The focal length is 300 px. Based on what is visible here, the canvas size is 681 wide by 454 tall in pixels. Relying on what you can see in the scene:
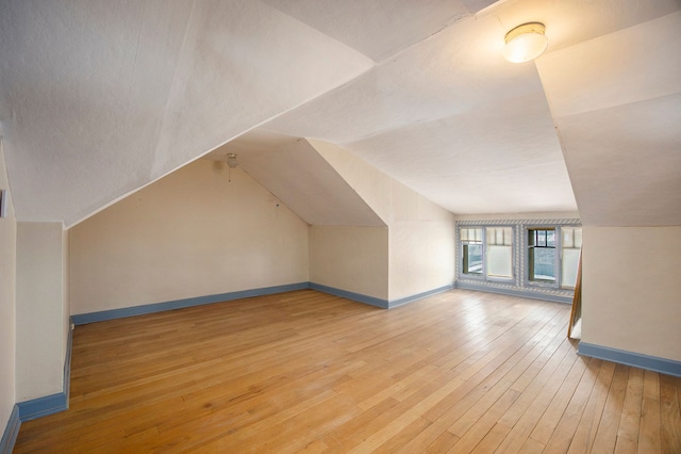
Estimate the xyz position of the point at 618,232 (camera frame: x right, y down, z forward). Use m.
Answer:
(2.83, 0.06, 3.06)

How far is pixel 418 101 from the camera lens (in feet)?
8.48

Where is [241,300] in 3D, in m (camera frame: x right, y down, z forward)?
(-1.83, 1.34, 5.54)

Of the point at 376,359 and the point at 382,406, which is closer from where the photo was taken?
the point at 382,406

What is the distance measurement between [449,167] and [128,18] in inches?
147

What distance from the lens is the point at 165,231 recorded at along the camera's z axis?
15.9 ft

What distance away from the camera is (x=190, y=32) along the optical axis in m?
1.27

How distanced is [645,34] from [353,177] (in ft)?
10.2

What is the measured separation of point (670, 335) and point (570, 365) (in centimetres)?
89

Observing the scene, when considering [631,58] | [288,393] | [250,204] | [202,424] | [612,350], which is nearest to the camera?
[631,58]

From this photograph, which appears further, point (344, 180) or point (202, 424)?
point (344, 180)

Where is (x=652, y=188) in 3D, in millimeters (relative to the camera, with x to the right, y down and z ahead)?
(2652, -330, 2557)

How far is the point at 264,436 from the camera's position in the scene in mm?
2023

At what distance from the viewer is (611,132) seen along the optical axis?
7.22ft

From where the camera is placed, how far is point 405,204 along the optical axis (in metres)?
5.22

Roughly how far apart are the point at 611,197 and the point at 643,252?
2.36ft

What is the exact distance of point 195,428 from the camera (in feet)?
6.88

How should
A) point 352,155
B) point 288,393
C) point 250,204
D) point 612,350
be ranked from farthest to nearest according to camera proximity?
point 250,204, point 352,155, point 612,350, point 288,393

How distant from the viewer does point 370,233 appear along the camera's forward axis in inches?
205

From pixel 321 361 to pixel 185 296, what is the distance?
3085mm

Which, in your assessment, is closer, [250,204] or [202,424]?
[202,424]

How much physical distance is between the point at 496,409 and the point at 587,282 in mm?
1920

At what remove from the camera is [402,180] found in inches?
197
